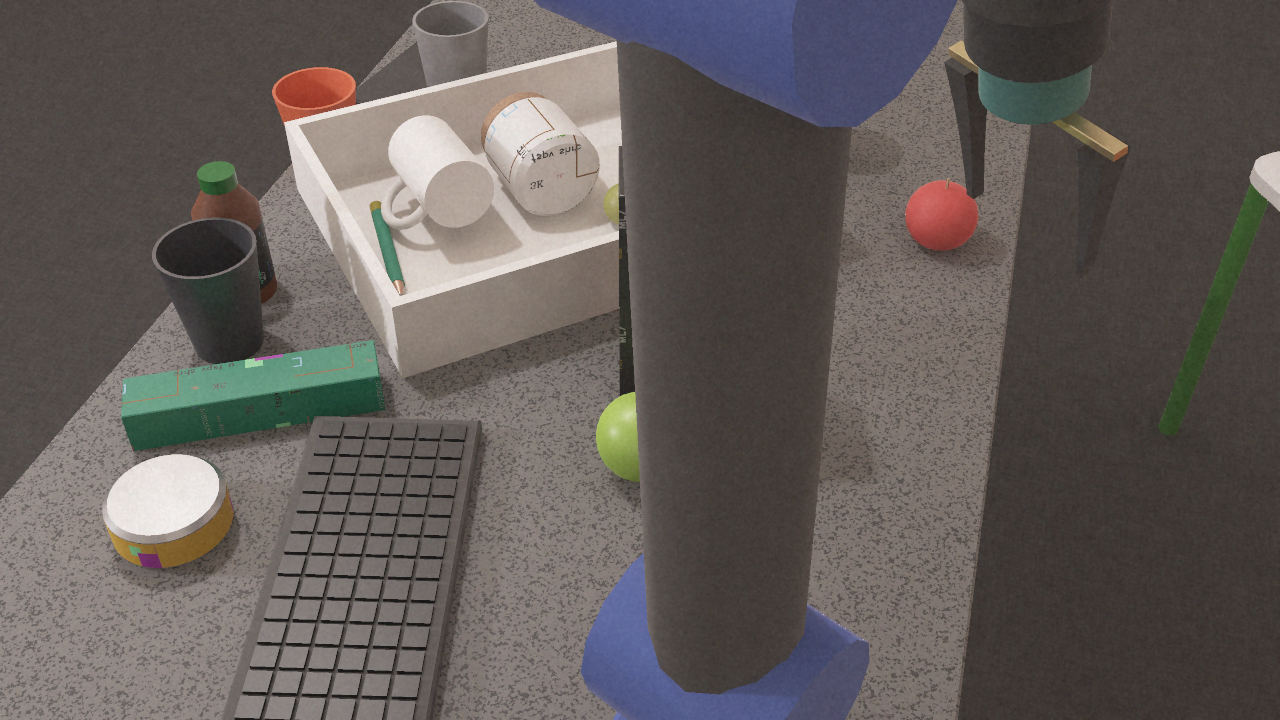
Seen from the camera, the mug at <436, 175> lies at a depth of 114.9 centimeters.
Seen from the camera, the jar at <539, 154> lies at a depth of 118.4 centimeters.
Seen from the camera, point <249, 230> lies at a depth of 106.2 centimeters.
Seen from the camera, the cup at <218, 298> lies at a depth of 103.5 centimeters.
Seen from the camera, point <746, 386> lies at a depth of 50.7 centimeters.
Seen from the camera, point <654, 716> lies at a depth of 68.8 centimeters.
